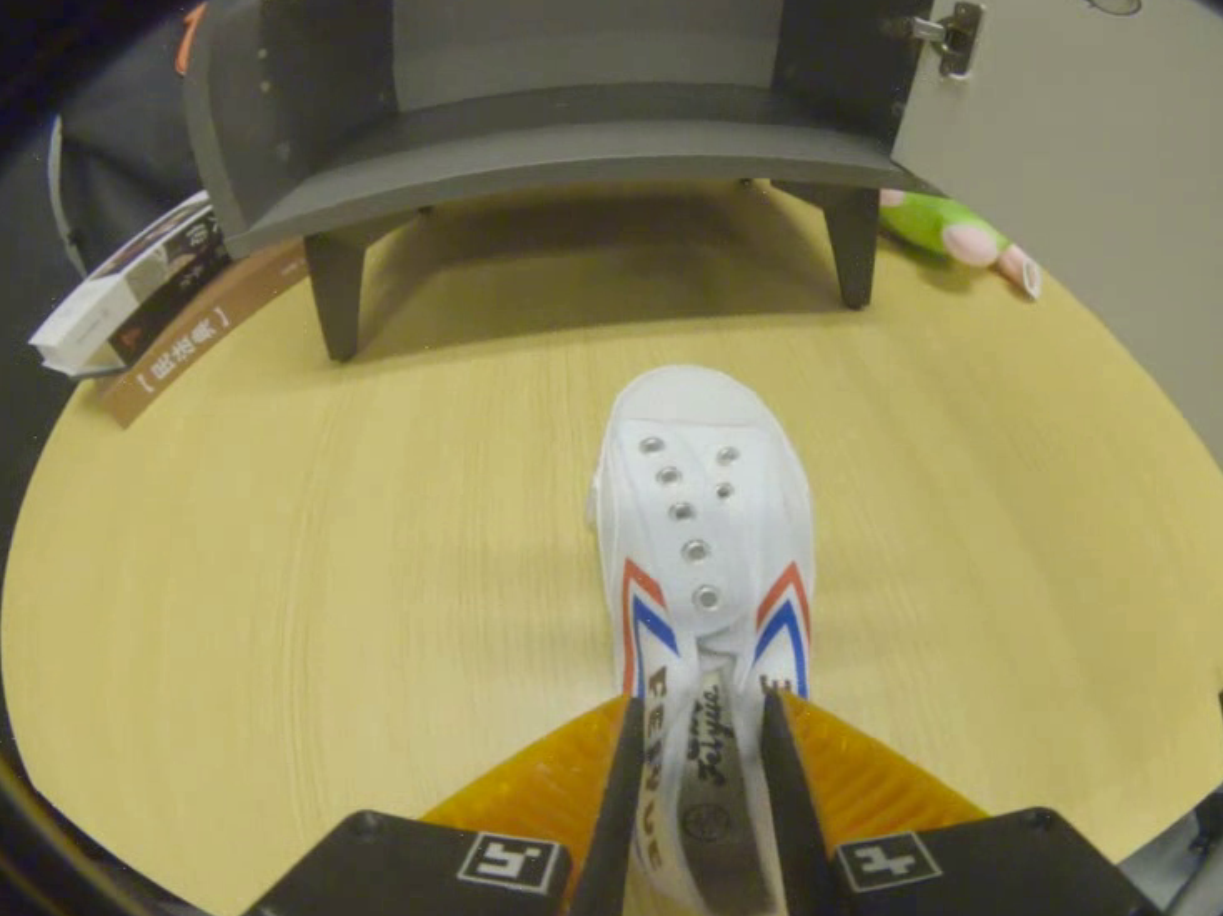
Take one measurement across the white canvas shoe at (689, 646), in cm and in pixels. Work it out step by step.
Physical span: about 5.8 cm
Endpoints: (615, 657), (808, 631)
Apparent span = sqrt((808 - 615)^2 + (657 - 631)^2) = 195 px
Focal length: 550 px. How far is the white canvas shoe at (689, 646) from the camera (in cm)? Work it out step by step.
Depth = focal length * physical span / apparent span = 550 * 5.8 / 195 = 16.4 cm
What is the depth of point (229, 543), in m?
0.190
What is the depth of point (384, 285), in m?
0.305
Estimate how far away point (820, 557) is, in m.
0.209
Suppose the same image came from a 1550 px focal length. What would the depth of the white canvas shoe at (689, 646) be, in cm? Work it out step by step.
Depth = focal length * physical span / apparent span = 1550 * 5.8 / 195 = 46.1 cm
